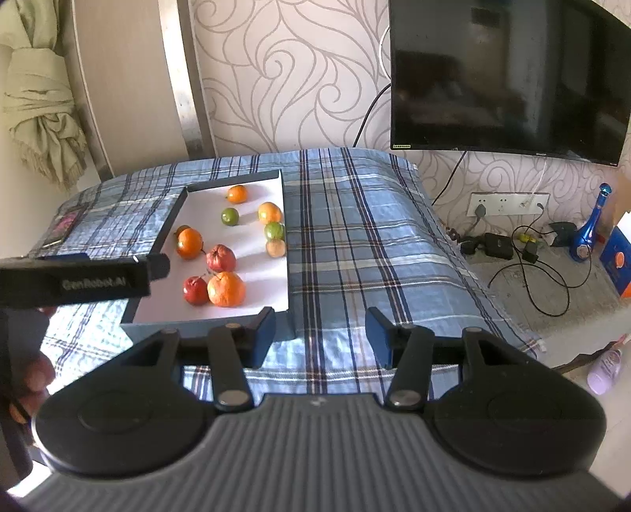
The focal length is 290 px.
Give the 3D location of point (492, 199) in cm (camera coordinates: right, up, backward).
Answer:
(55.6, 13.7, -82.1)

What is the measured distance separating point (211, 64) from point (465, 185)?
78.0cm

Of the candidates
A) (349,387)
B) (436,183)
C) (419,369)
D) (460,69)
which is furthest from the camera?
(436,183)

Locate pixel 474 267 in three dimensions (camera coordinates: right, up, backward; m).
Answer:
(0.499, -0.082, -0.856)

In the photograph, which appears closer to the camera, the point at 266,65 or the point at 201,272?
the point at 201,272

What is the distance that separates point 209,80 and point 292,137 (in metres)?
0.27

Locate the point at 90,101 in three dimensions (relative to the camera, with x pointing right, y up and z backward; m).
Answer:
(-0.637, 0.390, -0.552)

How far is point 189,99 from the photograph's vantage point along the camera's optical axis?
0.58 m

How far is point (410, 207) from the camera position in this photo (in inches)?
17.27

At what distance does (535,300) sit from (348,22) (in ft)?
3.02

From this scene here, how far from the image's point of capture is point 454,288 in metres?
0.29

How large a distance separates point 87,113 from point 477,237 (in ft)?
4.24

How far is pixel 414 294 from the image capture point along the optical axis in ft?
0.95

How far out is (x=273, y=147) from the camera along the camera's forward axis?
0.74 m

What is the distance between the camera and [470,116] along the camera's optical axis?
0.59 metres

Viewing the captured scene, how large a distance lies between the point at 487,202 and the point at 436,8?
24.19 inches

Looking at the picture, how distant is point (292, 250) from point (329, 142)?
1.483 ft

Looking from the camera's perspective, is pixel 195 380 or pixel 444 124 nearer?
pixel 195 380

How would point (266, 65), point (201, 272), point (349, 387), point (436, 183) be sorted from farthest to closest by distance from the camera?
point (436, 183), point (266, 65), point (201, 272), point (349, 387)

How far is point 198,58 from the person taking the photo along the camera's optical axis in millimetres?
572

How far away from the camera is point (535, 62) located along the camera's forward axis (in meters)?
0.47

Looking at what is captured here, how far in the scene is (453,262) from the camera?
1.180ft

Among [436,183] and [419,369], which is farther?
[436,183]
